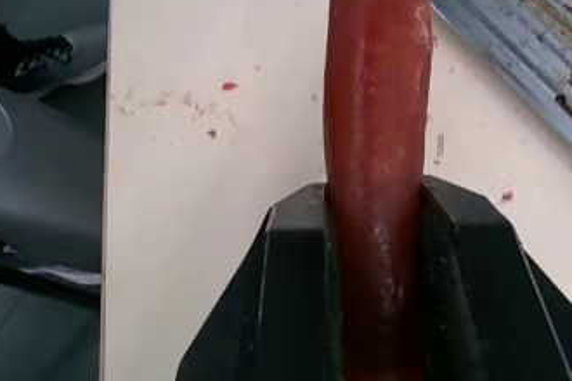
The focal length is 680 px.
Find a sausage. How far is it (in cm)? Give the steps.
Position in the image: (378, 23)
Endpoints: (325, 137), (423, 139)
Size in pixels = √((423 - 325)² + (139 - 137)²) = 98 px
True size ≈ 1.3 cm
Depth = focal length · true size / size in pixels = 680 · 1.3 / 98 = 9.0 cm
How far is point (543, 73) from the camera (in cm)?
25.4
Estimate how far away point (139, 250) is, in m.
0.238
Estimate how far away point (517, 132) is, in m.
0.247
